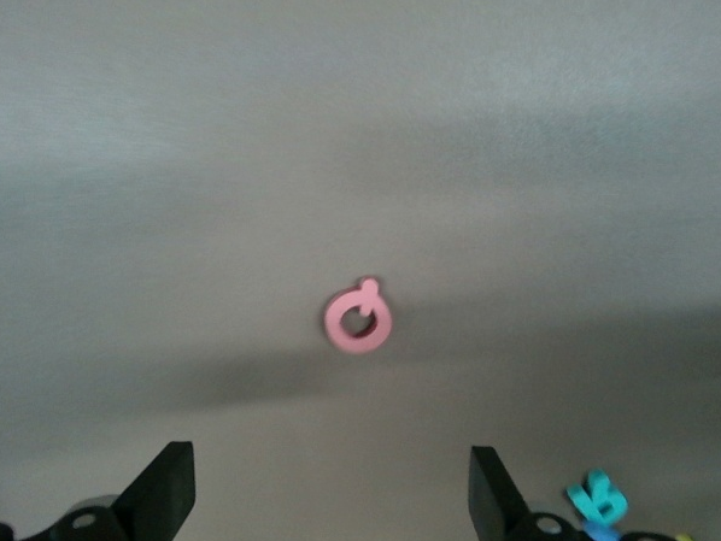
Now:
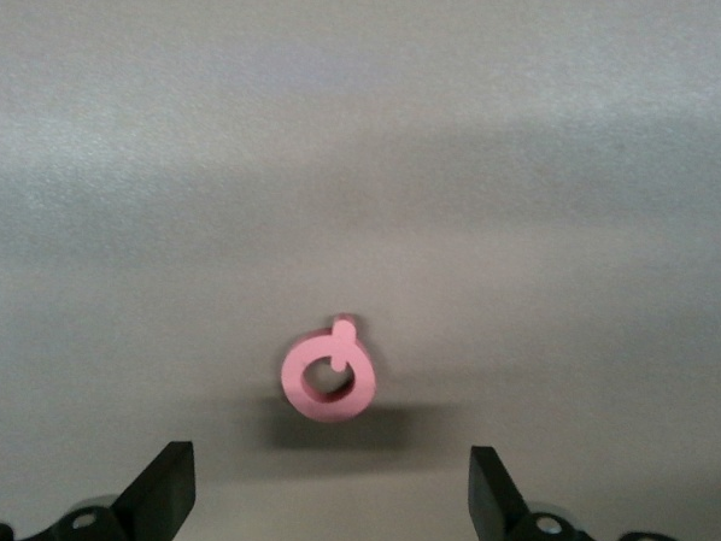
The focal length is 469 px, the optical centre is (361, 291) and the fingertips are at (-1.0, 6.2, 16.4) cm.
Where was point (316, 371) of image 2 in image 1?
[349, 317]
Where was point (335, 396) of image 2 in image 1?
[363, 334]
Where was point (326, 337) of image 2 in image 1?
[356, 292]
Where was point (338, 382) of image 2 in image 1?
[364, 324]
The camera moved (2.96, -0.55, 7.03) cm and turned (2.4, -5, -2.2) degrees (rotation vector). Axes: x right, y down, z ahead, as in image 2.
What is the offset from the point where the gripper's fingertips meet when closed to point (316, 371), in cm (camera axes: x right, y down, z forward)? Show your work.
In image 1: (349, 317)
Lens distortion: small
With the camera's turn undone = (349, 317) rotated by (-2.4, 5, 2.2) degrees = (389, 337)
Disparity in x = 389 − 316 = 73 px
Pixels from centre = 389 − 361 = 28 px
Depth = (focal length × move right − pixels from centre × move ahead) ÷ disparity = (469 × 2.96 − 28 × 7.03) ÷ 73 = (1388.24 − 196.84) ÷ 73 = 1191.4 ÷ 73 = 16.3 cm
Right of the camera = (x − centre x) × depth ÷ focal length = (316 − 361) × 16.3 ÷ 469 = -1.6 cm
Down from the camera = (y − centre y) × depth ÷ focal length = (371 − 291) × 16.3 ÷ 469 = 2.8 cm
From the fingertips = (right, down, depth) − fingertips = (-1.6, 2.8, 16.3) − (-1.0, 6.2, 16.4) = (-0.6, -3.4, -0.1) cm
Between the fingers? no
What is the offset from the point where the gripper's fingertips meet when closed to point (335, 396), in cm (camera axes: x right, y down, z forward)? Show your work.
In image 1: (363, 334)
Lens distortion: small
With the camera's turn undone = (363, 334) rotated by (-2.4, 5, 2.2) degrees = (402, 355)
Disparity in x = 402 − 335 = 67 px
Pixels from centre = 402 − 361 = 41 px
Depth = (focal length × move right − pixels from centre × move ahead) ÷ disparity = (469 × 2.96 − 41 × 7.03) ÷ 67 = (1388.24 − 288.23) ÷ 67 = 1100.01 ÷ 67 = 16.4 cm
Right of the camera = (x − centre x) × depth ÷ focal length = (335 − 361) × 16.4 ÷ 469 = -0.9 cm
Down from the camera = (y − centre y) × depth ÷ focal length = (396 − 291) × 16.4 ÷ 469 = 3.7 cm
From the fingertips = (right, down, depth) − fingertips = (-0.9, 3.7, 16.4) − (-1.0, 6.2, 16.4) = (0.1, -2.5, 0.0) cm
Between the fingers? no
